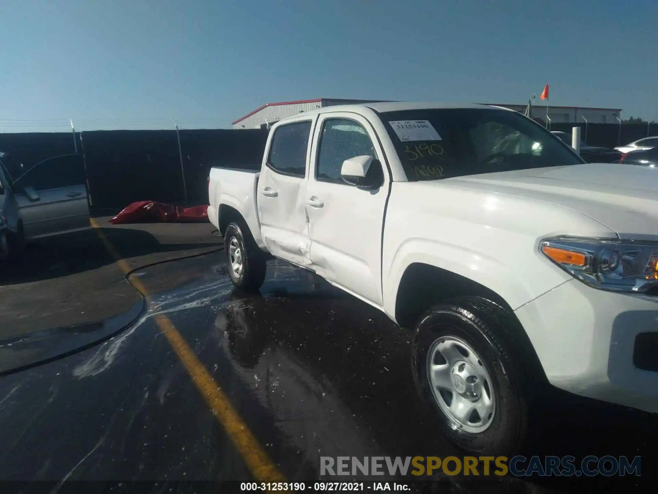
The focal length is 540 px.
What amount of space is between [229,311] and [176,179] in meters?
11.1

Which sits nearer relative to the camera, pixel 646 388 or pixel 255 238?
pixel 646 388

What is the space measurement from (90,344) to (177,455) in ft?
7.18

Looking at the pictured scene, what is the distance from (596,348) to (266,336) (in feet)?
10.6

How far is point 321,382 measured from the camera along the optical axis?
13.0ft

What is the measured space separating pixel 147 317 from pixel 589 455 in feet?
14.0

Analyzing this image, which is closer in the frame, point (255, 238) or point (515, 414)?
point (515, 414)

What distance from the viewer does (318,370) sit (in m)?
4.14

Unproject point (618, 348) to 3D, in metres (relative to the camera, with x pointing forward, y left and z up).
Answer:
(2.16, -1.16, -0.41)

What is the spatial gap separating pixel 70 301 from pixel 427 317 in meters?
4.79

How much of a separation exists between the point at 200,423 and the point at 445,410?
1.56 meters

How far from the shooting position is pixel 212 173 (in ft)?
21.8

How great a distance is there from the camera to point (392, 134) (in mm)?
3689

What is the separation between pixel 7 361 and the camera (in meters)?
4.57

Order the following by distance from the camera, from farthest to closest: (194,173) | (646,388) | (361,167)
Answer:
(194,173)
(361,167)
(646,388)

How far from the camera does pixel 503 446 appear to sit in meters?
2.61

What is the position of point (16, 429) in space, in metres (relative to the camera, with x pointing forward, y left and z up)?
(3.50, 2.04, -1.19)

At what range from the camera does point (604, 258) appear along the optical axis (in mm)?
2225

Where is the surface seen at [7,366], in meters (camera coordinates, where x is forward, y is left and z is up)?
(4.46, 2.67, -1.00)

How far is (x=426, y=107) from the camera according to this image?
4.12 meters

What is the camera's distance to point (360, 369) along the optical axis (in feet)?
13.5

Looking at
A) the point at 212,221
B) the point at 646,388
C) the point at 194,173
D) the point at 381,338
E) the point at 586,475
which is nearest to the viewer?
the point at 646,388

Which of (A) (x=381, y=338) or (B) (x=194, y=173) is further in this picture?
(B) (x=194, y=173)
